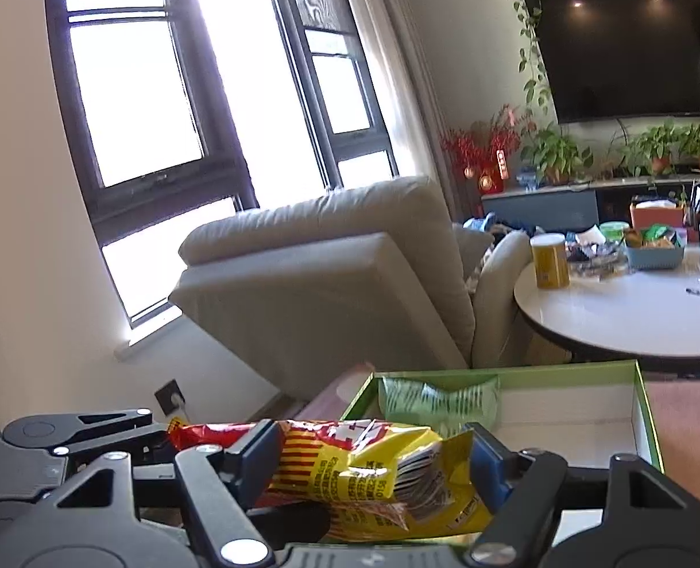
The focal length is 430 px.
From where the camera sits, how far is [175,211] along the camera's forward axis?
4.380 ft

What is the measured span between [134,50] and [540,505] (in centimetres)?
164.9

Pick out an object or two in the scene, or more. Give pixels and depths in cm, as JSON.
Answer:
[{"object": "green snack packet", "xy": [440, 403], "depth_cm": 37.3}, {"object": "green box", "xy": [642, 407], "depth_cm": 28.1}, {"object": "beige armchair", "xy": [331, 285], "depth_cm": 64.1}]

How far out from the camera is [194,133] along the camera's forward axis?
143.4 centimetres

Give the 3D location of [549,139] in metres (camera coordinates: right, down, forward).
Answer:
(1.083, -0.828, 2.087)

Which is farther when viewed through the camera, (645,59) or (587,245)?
(645,59)

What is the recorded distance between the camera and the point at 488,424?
35.3 centimetres

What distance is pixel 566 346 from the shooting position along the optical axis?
71.8 centimetres

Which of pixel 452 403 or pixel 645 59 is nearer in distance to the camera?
pixel 452 403

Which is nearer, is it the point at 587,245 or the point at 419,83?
the point at 587,245

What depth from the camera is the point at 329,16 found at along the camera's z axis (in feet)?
6.897

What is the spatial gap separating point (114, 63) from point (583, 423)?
157.7 cm

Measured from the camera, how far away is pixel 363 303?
0.647 meters

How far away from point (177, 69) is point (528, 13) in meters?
1.903

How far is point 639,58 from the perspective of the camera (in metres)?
1.712

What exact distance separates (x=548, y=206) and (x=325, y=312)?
6.279ft

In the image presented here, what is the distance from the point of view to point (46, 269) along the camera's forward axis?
2.939 feet

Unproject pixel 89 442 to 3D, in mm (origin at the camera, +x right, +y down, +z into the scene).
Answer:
(-117, 67, 155)
